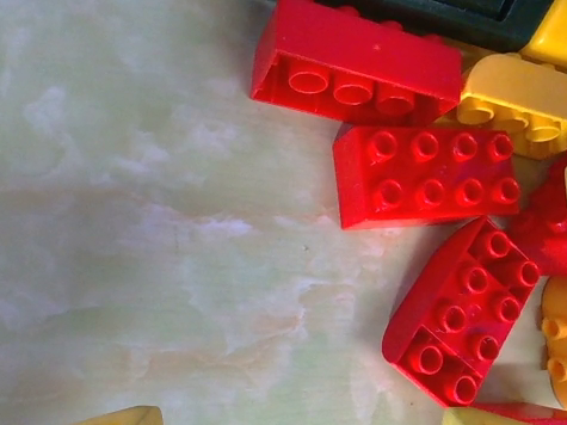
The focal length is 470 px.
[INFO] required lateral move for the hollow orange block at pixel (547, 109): right
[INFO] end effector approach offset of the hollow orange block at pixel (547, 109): 10.2 cm
